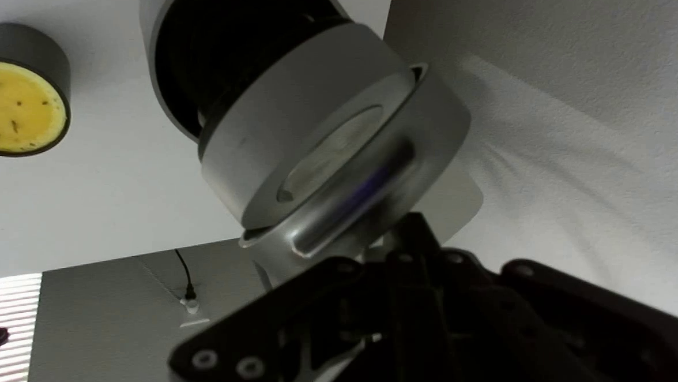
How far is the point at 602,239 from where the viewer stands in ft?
1.828

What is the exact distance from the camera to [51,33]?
424 millimetres

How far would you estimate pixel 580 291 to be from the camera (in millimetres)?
112

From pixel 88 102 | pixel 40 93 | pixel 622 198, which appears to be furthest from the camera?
pixel 622 198

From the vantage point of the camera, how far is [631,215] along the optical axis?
0.527 metres

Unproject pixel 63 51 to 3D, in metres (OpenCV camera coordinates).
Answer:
(-0.288, -0.146, 0.437)

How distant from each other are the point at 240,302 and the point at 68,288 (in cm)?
42.1

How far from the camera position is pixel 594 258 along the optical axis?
0.569m

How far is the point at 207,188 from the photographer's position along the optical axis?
61.6 centimetres

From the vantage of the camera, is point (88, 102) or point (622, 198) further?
point (622, 198)

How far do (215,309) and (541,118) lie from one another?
85.9 cm

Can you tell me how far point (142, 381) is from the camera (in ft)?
3.067

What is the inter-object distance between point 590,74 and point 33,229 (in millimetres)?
750

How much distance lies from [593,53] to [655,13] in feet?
0.249

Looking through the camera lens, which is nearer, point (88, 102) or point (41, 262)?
point (88, 102)

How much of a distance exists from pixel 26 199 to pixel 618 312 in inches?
24.01

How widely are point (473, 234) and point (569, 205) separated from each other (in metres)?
0.201

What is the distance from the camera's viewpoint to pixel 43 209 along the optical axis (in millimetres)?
530

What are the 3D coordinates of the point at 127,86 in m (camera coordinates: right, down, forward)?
(-0.245, -0.120, 0.485)

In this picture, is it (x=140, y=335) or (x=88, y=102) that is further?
(x=140, y=335)

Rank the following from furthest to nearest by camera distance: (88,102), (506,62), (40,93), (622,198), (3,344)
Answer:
(3,344) → (506,62) → (622,198) → (88,102) → (40,93)

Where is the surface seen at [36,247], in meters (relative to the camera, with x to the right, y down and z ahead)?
(-0.404, 0.076, 0.558)

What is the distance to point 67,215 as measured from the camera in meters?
0.549
